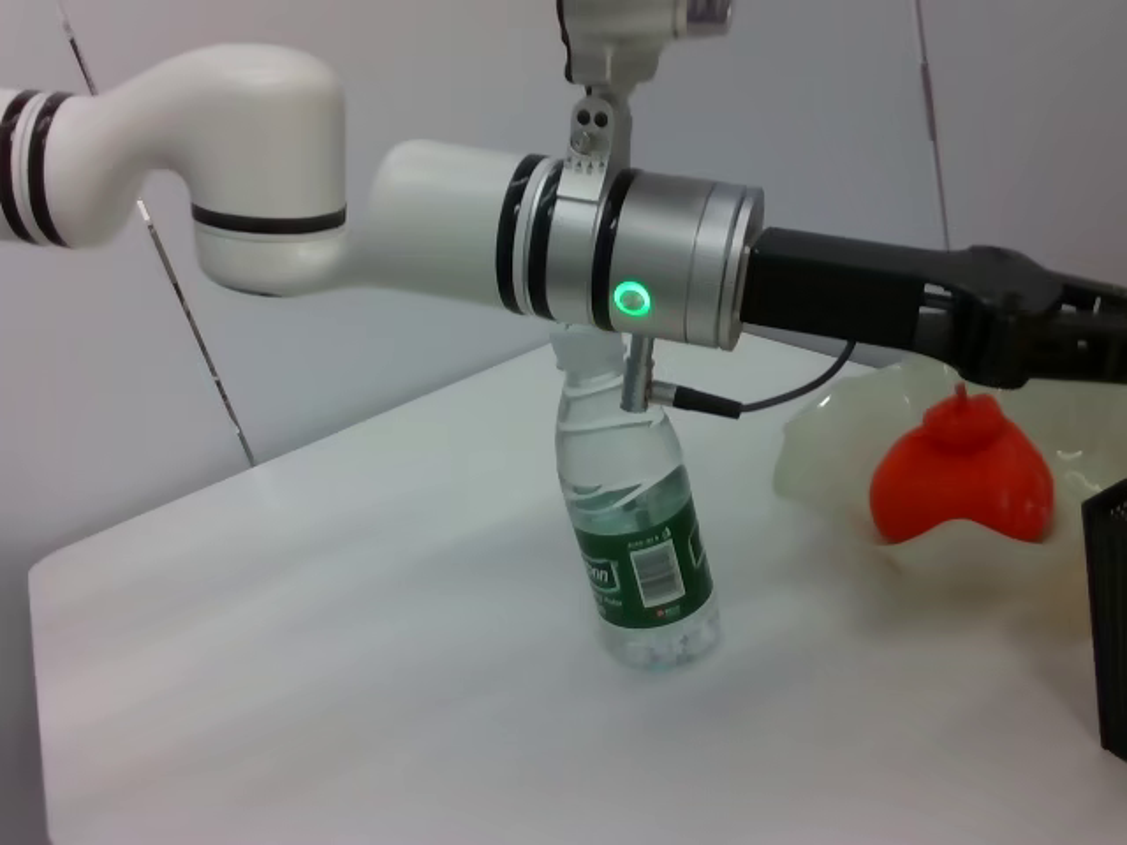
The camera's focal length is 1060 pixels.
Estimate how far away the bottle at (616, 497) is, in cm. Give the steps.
Actual size ≈ 5.8 cm
Edges: (567, 509), (687, 480)
Size in pixels = √((687 - 567)² + (509 - 480)²) = 123 px
Distance from the camera = focal length · actual size / size in pixels = 1060 · 5.8 / 123 = 50.0 cm
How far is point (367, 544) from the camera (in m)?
0.740
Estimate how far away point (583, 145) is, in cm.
38.8
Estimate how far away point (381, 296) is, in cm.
95.9
